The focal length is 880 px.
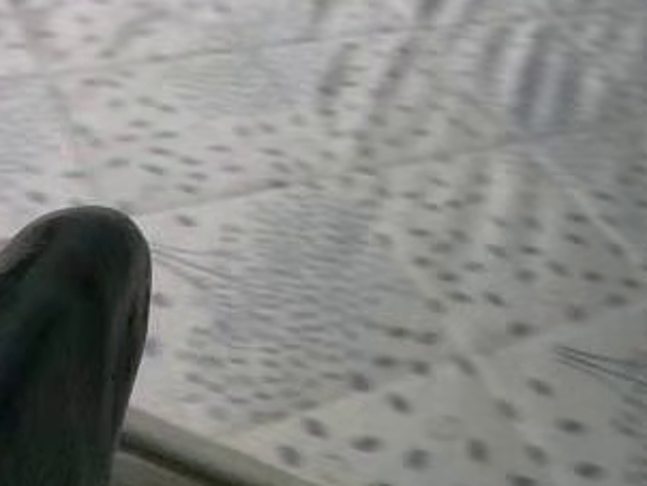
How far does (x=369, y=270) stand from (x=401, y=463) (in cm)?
8.5

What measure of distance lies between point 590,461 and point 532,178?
0.149 m

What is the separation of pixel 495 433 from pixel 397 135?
0.161m

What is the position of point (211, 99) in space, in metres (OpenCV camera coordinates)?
(-0.052, -0.067, 0.403)

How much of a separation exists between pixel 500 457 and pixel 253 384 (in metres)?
0.086

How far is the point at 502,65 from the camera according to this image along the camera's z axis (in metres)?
0.466

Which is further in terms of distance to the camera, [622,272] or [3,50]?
[3,50]

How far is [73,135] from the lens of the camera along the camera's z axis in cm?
37.1

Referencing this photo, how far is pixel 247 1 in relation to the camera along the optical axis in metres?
0.472

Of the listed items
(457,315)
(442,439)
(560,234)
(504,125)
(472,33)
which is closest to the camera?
(442,439)

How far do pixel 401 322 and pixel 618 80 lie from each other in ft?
0.782

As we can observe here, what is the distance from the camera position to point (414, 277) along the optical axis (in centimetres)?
34.1

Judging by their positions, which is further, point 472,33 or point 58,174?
point 472,33

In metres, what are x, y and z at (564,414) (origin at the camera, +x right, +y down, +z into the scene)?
(0.086, 0.061, 0.304)

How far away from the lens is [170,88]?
1.326 feet

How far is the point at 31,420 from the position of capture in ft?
0.224

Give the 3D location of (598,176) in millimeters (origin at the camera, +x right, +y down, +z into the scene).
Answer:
(133, -32, 408)

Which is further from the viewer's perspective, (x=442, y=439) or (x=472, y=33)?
(x=472, y=33)

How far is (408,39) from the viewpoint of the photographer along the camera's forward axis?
46.8 cm

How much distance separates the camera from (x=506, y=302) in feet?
1.110

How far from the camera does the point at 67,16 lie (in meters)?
0.436

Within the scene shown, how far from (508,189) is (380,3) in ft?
0.530

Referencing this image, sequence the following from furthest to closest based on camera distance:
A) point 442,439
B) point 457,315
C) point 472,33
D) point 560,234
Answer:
1. point 472,33
2. point 560,234
3. point 457,315
4. point 442,439
